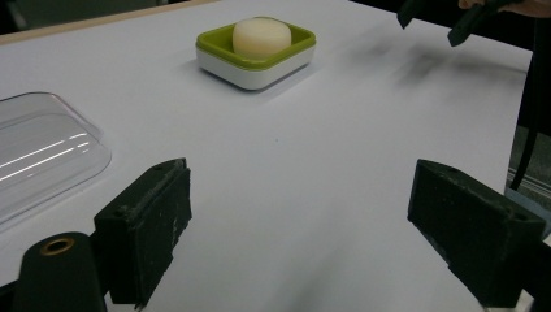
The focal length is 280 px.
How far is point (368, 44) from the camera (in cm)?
44.3
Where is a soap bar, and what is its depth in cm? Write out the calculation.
Pixel: (260, 38)
Endpoints: (233, 38), (290, 38)
Span in the image = 290 − 233 = 57 px
True span ≈ 6.4 cm
Distance = focal length × true span ÷ span in the image = 280 × 6.4 ÷ 57 = 31.4 cm
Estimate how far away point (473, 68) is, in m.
0.421
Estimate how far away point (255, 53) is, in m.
0.306
